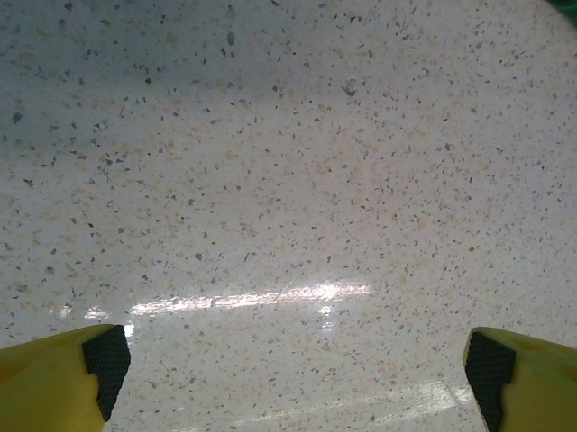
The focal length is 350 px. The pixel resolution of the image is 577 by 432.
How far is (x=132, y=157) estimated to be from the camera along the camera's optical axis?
158mm

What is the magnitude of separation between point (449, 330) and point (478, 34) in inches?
7.50

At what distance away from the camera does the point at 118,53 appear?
14.6 cm

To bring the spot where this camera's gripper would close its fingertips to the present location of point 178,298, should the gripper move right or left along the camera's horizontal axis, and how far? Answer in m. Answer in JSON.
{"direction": "left", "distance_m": 0.059}

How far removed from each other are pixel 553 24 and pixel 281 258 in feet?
0.694

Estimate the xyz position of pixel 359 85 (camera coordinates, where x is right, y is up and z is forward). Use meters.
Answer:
(0.037, 0.067, 0.181)

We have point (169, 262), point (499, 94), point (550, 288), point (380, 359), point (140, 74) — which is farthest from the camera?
point (550, 288)

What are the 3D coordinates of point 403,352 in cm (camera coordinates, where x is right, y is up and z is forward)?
(7.9, -9.4, 23.9)

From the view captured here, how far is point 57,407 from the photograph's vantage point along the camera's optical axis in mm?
68

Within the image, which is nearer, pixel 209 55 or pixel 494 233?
pixel 209 55

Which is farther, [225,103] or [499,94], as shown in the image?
[499,94]

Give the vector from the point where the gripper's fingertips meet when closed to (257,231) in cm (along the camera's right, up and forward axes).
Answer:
(-1.8, 2.6, 9.2)

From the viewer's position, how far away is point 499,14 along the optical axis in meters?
0.195

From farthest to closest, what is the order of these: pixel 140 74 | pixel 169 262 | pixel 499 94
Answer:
1. pixel 499 94
2. pixel 169 262
3. pixel 140 74

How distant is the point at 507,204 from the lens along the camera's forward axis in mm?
232

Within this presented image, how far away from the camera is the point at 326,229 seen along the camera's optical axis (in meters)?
0.197

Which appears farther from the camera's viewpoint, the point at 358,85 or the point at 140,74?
the point at 358,85

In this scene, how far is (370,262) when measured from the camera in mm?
212

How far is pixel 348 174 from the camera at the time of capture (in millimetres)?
192

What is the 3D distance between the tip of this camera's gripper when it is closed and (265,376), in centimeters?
13.4

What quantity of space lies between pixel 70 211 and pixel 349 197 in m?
0.138

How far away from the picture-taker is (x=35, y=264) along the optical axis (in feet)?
0.517

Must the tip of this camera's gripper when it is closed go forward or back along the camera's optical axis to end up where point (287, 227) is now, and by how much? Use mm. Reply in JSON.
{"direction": "forward", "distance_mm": 96}

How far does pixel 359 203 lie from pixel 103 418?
0.503 ft

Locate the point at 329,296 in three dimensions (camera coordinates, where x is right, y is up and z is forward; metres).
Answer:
(0.024, -0.048, 0.209)

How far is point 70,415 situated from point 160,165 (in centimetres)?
11.2

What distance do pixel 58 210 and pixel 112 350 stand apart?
0.096m
